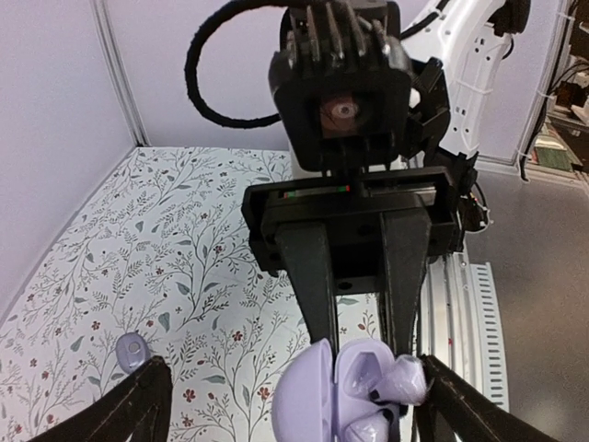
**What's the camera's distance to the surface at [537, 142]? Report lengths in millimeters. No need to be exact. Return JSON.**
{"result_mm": 660}

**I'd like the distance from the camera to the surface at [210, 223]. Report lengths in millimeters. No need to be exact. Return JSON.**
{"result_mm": 558}

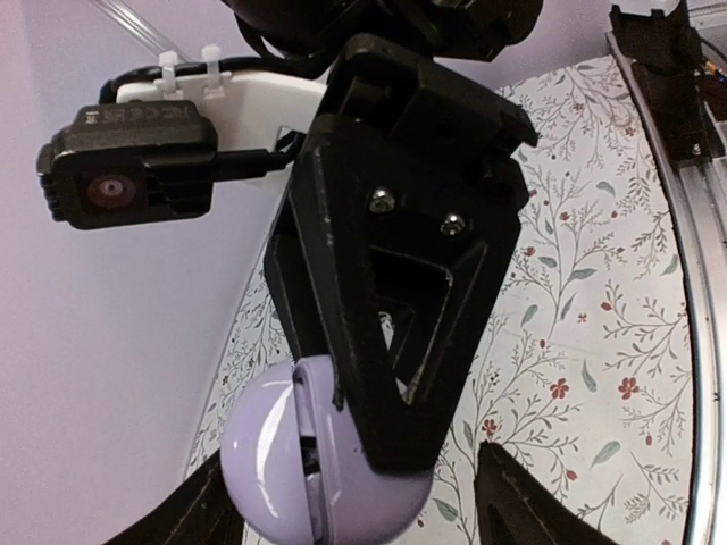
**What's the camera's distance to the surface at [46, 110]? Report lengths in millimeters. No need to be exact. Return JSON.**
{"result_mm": 490}

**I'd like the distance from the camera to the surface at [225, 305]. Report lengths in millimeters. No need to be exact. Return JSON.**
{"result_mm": 736}

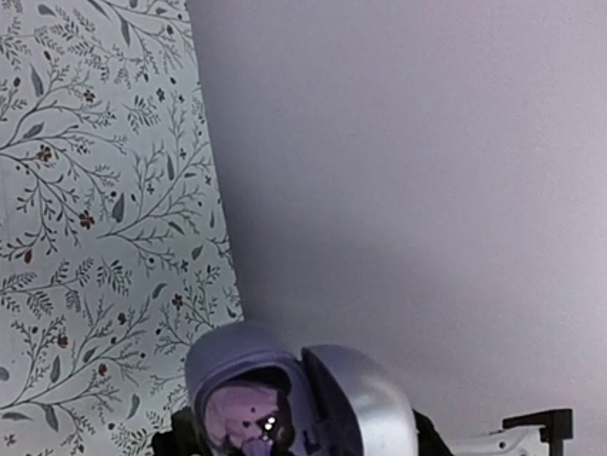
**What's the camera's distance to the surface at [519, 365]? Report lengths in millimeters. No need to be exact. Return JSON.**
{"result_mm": 630}

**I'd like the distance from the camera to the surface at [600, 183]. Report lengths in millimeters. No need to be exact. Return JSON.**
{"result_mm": 561}

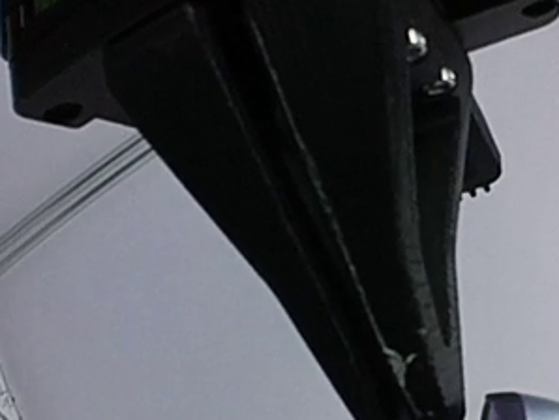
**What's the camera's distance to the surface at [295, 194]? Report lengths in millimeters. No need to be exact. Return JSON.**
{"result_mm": 93}

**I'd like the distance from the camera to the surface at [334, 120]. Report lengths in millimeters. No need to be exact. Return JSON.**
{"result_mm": 84}

